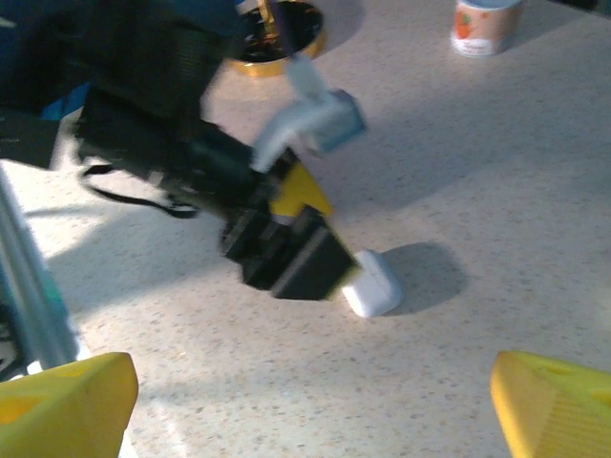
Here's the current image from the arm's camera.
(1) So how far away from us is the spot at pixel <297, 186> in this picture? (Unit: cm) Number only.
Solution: 30.5
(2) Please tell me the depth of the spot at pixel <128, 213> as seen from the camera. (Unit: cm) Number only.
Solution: 44.4
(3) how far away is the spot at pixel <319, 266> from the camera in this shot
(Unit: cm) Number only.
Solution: 23.6
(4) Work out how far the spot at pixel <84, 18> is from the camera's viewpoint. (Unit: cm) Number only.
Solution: 17.9
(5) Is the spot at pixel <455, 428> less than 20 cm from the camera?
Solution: no
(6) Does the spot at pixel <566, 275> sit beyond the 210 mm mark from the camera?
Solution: yes
